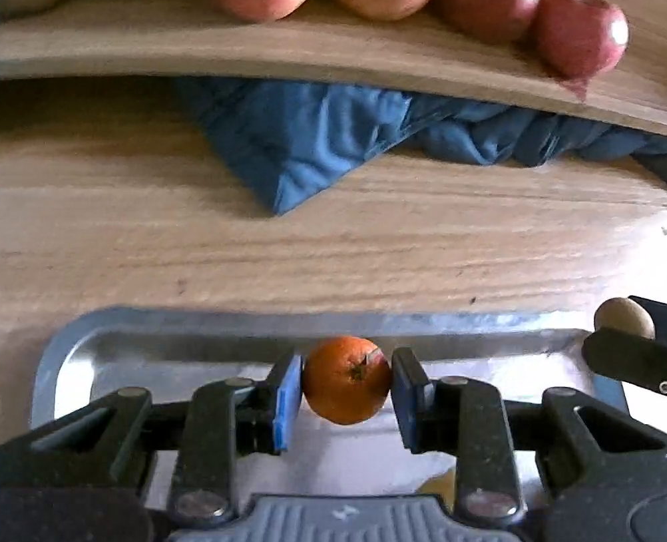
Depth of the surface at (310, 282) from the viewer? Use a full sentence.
Looking through the camera, the surface at (310, 282) is about 0.248 meters away.
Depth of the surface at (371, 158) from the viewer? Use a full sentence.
Looking through the camera, the surface at (371, 158) is about 0.301 meters away.
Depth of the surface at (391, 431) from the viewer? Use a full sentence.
Looking through the camera, the surface at (391, 431) is about 0.217 meters away.
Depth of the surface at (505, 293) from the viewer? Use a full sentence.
Looking through the camera, the surface at (505, 293) is about 0.272 meters away.
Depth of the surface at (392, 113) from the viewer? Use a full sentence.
Looking through the camera, the surface at (392, 113) is about 0.264 meters away.
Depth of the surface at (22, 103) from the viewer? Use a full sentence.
Looking through the camera, the surface at (22, 103) is about 0.260 meters away.
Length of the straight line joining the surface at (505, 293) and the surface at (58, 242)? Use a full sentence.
The direct distance between the surface at (505, 293) and the surface at (58, 242) works out to 0.246 meters.
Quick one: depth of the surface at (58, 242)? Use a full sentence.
From the viewpoint of this photo, the surface at (58, 242) is 0.224 meters away.
